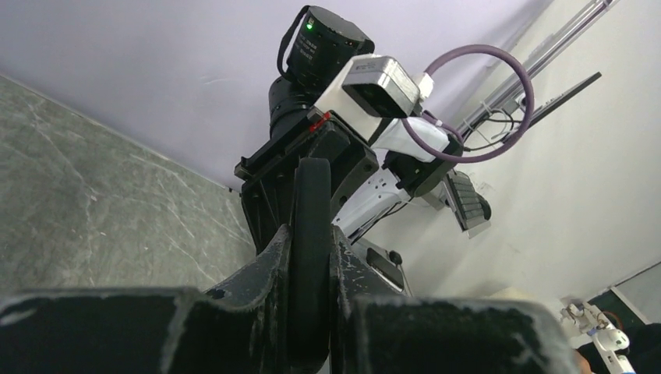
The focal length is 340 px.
The depth of the spot at pixel 573,45 is 98.0 cm.
The depth of the spot at pixel 161,30 is 66.0 cm.
The depth of the spot at pixel 286,169 is 26.4 cm.
The depth of the spot at pixel 263,337 is 6.2 cm.
The depth of the spot at pixel 536,135 is 117.6 cm.
The depth of the spot at pixel 589,71 is 104.4 cm.
